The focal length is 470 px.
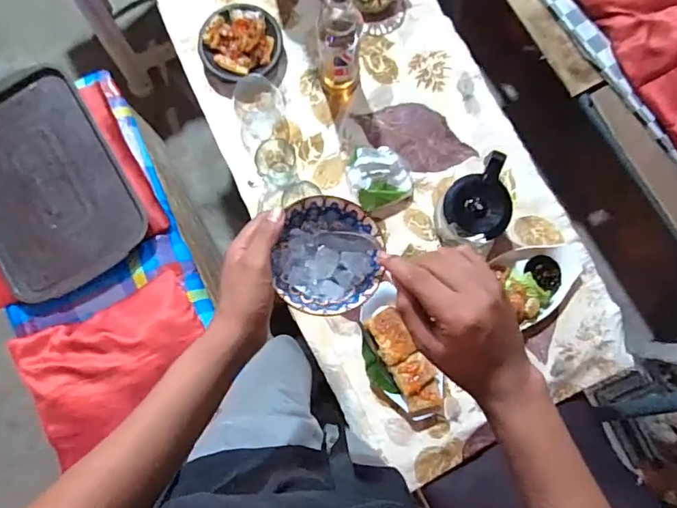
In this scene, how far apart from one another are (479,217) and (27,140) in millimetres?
872

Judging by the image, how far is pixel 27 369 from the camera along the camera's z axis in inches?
33.29

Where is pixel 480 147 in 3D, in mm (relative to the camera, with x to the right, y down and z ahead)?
(266, -200, 889)

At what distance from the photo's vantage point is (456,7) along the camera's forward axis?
4.868ft

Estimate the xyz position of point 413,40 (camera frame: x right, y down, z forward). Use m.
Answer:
(0.143, -0.410, 0.906)

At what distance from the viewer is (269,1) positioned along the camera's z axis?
922 millimetres

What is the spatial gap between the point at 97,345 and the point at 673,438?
132.6 cm

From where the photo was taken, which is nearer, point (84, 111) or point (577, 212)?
point (84, 111)

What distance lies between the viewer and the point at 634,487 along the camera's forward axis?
870 millimetres

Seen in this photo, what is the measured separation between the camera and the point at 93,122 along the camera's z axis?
2.960 ft

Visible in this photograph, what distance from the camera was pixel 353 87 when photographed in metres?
0.903

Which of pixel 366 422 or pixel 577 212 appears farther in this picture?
pixel 577 212

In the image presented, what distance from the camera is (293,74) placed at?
90.3 centimetres

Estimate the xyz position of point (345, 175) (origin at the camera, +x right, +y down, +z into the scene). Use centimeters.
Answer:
(1.3, -14.7, 88.4)

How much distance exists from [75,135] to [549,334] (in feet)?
3.214

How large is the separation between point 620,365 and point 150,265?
899 millimetres

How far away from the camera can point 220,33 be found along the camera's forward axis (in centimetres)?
86.4

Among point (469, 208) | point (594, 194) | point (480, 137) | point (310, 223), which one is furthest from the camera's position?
point (594, 194)

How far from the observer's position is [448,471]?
2.824 ft

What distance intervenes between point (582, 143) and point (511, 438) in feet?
4.417

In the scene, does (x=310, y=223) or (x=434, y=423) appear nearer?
(x=310, y=223)

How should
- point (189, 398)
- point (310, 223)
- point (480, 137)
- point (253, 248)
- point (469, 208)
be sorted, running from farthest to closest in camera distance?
point (480, 137) > point (469, 208) > point (310, 223) > point (253, 248) > point (189, 398)

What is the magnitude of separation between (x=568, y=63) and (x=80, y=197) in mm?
1053
